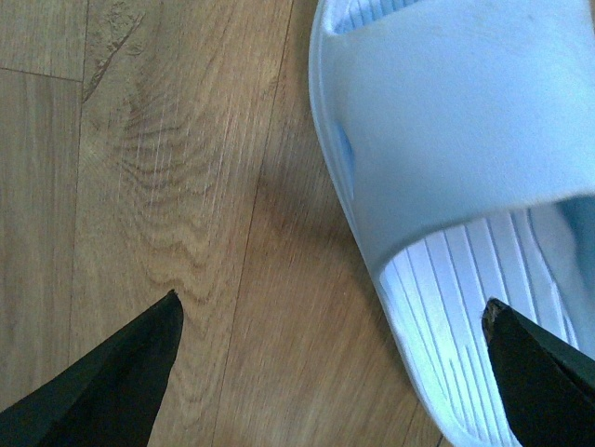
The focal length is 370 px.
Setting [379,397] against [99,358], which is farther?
[379,397]

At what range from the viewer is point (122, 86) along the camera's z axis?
0.612 ft

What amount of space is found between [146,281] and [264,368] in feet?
0.27

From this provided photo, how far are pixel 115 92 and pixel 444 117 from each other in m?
0.16

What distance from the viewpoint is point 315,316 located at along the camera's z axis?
192 millimetres

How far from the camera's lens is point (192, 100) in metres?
0.18

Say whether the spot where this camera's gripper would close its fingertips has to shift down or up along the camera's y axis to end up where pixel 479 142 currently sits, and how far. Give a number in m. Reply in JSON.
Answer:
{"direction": "up", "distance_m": 0.045}

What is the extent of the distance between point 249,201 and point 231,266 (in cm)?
3.7

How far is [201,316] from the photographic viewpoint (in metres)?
0.21

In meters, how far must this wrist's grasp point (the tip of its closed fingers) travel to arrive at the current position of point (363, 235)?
0.04

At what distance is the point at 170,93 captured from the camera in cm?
18.2

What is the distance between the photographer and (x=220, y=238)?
0.19 m

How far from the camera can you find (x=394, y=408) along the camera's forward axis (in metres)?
0.19

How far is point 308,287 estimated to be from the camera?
0.19 meters

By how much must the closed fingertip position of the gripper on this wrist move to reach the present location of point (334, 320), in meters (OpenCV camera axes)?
(0.010, 0.026, 0.089)

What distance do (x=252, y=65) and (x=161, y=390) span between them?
14.1 centimetres

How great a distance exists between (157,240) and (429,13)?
164 mm

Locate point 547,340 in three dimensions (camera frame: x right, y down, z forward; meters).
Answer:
(0.054, 0.024, 0.080)

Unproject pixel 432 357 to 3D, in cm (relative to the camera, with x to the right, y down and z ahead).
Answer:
(6.1, 5.8, 16.7)

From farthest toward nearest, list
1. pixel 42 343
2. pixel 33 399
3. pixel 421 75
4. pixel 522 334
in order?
pixel 42 343 → pixel 421 75 → pixel 522 334 → pixel 33 399

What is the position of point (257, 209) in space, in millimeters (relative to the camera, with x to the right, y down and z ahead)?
(-20, -9, 186)

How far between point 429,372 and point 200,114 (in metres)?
0.16

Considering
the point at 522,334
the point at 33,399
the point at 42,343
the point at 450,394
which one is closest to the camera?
the point at 33,399

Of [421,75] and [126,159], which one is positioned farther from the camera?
[126,159]

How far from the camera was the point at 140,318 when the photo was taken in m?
0.09

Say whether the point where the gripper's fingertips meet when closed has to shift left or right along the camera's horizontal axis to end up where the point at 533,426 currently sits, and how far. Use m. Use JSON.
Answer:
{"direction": "right", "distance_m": 0.043}

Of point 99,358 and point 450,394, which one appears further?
point 450,394
